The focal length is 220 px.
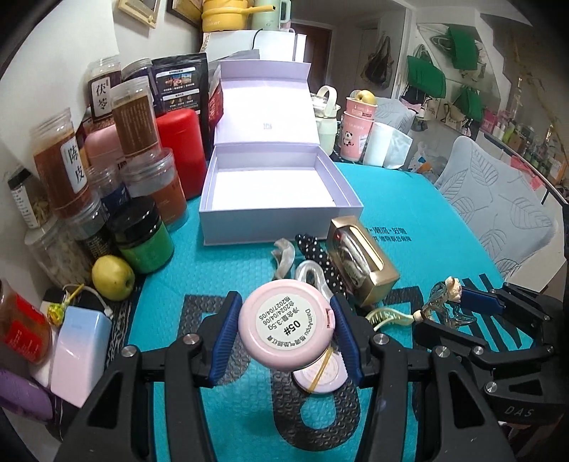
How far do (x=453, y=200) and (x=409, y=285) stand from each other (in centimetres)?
44.8

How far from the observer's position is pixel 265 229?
285 millimetres

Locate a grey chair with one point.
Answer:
[498, 213]

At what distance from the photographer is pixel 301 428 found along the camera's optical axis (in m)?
0.139

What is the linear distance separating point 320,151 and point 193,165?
256mm

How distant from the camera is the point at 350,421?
0.472ft

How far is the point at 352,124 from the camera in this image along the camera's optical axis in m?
0.493

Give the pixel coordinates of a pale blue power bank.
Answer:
(80, 352)

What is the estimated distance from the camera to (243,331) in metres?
0.099

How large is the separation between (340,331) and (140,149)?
0.298 meters

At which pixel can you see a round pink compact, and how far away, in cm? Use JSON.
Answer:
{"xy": [286, 325], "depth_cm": 9.9}

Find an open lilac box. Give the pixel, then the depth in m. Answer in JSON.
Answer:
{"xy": [277, 194], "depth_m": 0.384}

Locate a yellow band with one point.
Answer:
(323, 366)

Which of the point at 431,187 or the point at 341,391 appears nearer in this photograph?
the point at 341,391

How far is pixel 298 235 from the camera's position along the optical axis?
0.270 m

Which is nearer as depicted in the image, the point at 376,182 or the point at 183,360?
the point at 183,360

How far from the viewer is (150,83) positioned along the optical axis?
0.240 meters

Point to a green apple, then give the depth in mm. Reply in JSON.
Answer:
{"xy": [112, 277], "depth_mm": 188}

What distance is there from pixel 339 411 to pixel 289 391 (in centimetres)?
5.2

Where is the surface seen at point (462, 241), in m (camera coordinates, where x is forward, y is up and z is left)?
(0.348, -0.002, -0.378)

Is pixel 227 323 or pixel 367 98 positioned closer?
pixel 227 323

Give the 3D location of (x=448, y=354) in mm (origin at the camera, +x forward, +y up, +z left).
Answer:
(59, -46, -66)

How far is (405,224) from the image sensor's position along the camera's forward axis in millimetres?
366
